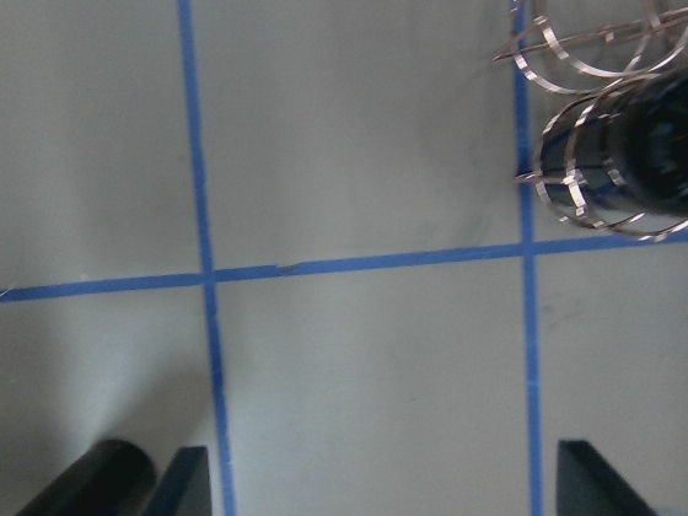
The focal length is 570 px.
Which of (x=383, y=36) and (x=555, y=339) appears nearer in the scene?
(x=383, y=36)

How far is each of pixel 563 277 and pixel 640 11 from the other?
0.660ft

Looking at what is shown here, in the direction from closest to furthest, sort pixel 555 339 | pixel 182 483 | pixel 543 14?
pixel 182 483 → pixel 543 14 → pixel 555 339

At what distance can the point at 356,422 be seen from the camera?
45.3 cm

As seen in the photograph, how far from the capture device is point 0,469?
465 mm

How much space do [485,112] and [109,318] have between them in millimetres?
330

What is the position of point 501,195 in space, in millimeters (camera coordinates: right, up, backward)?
(119, 47, -427)

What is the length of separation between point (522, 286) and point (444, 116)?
0.469 ft

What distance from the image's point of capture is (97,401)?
1.495ft

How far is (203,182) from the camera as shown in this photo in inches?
16.97

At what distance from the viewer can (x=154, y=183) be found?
0.43 meters

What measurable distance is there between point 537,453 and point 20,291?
42.7cm

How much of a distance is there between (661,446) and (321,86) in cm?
38.5

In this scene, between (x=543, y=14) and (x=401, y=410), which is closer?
(x=543, y=14)

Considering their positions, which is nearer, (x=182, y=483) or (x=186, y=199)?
(x=182, y=483)

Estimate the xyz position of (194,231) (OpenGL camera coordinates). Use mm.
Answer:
(-115, 20, -436)

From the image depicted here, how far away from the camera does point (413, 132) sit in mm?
422

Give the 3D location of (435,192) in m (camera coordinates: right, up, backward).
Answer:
(0.069, 0.050, -0.428)

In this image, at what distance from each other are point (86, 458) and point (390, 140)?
0.33 meters

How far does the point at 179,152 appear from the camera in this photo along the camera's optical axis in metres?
0.43

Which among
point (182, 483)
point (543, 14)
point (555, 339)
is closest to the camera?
point (182, 483)

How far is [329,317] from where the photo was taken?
0.44 metres

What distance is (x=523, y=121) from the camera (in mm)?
419
